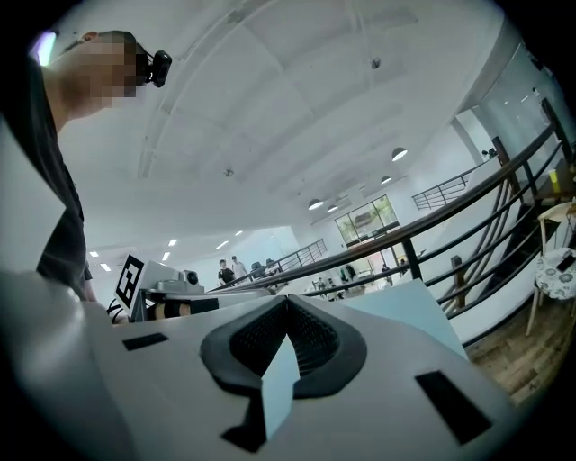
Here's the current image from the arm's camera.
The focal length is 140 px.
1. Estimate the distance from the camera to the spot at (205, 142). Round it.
Around 2.2 m.
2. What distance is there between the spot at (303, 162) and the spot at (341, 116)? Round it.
Estimated: 1.7 m.
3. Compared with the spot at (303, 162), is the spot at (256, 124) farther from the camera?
no
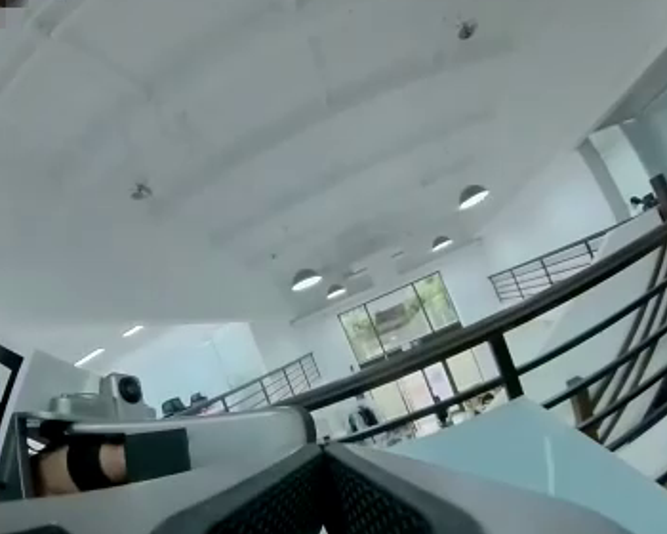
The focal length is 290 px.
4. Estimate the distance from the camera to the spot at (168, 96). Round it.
Around 2.3 m.
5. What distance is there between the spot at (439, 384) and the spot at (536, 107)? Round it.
Estimated: 6.3 m.
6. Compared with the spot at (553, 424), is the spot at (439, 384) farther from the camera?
yes
